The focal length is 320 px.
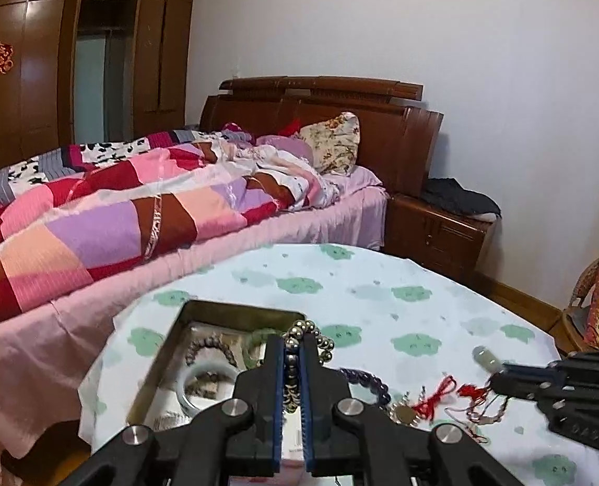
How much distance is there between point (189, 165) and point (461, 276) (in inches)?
52.52

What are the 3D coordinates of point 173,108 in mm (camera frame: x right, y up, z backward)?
(-1364, 1505, -3124)

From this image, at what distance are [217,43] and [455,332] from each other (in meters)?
3.25

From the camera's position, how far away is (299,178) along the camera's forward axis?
132.2 cm

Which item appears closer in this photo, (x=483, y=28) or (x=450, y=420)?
(x=450, y=420)

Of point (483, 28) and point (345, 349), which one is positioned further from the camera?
point (483, 28)

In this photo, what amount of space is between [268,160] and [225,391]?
1.27 m

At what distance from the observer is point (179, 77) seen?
303.9 centimetres

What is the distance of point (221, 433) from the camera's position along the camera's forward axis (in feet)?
0.21

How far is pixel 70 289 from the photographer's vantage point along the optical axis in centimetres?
62.3

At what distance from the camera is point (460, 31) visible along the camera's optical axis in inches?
53.74

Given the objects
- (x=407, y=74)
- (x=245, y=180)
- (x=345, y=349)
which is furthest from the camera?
(x=407, y=74)

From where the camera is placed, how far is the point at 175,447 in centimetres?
6.2

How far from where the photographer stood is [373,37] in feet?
5.65

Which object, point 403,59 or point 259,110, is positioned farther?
point 259,110

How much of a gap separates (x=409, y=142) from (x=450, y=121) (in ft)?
1.05

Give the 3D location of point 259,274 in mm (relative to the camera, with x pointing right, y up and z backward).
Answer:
(-64, -50, -517)

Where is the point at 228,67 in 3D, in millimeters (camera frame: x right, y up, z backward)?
(-643, 1663, -2650)

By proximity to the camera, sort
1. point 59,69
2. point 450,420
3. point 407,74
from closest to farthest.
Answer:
point 450,420, point 407,74, point 59,69

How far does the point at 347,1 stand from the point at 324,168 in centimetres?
131.2

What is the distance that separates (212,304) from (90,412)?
0.726 feet

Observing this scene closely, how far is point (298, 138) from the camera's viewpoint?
1813mm

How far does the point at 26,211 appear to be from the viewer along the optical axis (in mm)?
721
